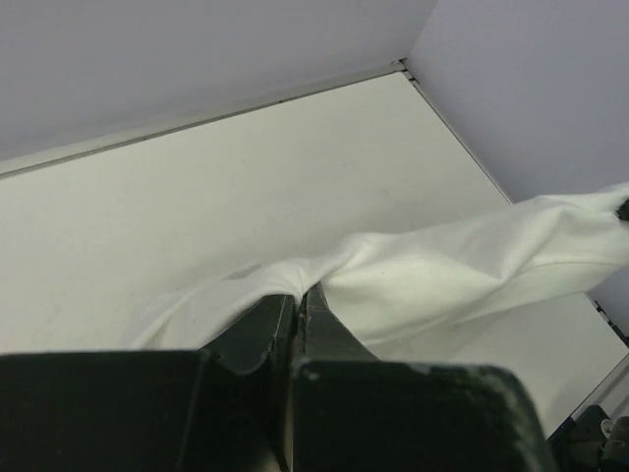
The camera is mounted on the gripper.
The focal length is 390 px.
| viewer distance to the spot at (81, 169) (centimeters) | 56.8 |
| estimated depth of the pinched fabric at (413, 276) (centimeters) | 18.0 |
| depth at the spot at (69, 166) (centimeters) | 56.7 |
